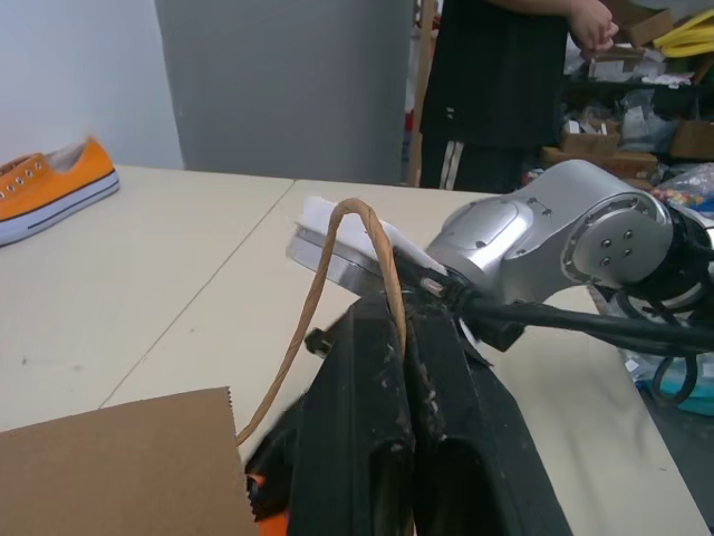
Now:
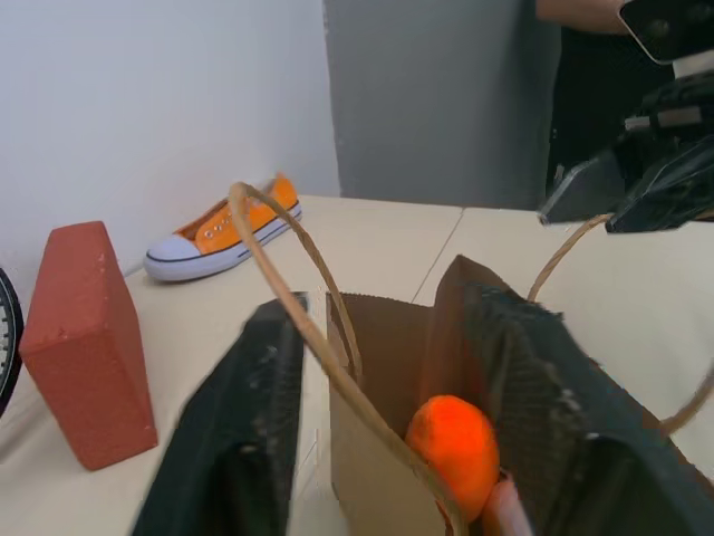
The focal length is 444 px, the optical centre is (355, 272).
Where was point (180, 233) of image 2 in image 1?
out of view
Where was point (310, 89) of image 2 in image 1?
[137, 50]
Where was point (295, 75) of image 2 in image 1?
[115, 31]
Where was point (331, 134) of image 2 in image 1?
[168, 103]
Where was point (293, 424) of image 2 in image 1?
on the gripper
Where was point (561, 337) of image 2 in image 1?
on the gripper
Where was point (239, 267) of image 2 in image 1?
[30, 239]
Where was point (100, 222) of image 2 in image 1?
out of view
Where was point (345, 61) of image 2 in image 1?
[179, 24]
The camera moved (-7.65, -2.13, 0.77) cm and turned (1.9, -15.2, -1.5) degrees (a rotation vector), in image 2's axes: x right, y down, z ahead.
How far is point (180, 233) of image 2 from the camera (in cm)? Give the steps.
Match in image 1: out of view, so can't triangulate
Estimated depth: about 57.9 cm
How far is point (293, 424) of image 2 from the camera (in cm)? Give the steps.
Match in image 1: it moves with the camera, so can't triangulate
Estimated depth: about 7.3 cm
